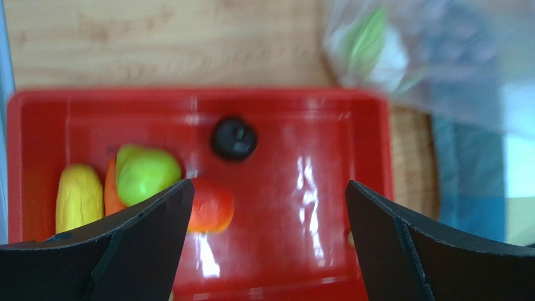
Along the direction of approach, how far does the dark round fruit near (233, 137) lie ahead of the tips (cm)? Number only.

15.0

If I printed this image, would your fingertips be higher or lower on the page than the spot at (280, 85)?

lower

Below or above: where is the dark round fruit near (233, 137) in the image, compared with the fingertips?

above

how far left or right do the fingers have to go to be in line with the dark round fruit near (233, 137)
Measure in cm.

left: 4.8

